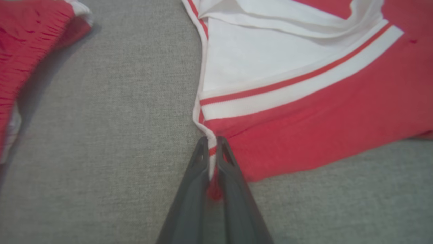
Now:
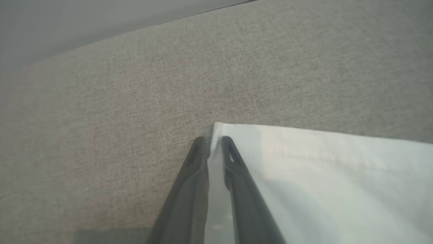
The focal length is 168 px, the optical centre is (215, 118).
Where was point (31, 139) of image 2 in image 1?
out of view
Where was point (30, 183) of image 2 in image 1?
out of view
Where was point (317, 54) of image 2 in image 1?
out of view
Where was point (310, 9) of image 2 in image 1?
out of view
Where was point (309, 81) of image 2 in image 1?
out of view
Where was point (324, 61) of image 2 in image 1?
out of view
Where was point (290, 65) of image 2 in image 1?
out of view
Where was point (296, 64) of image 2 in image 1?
out of view
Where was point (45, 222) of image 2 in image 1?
out of view
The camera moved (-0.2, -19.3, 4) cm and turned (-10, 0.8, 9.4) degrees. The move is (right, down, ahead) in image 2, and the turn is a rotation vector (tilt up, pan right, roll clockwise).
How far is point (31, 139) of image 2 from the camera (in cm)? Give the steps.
In image 1: out of view, so can't triangulate
Estimated depth: about 11.2 cm
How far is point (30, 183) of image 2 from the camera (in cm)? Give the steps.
In image 1: out of view, so can't triangulate
Estimated depth: about 10.2 cm
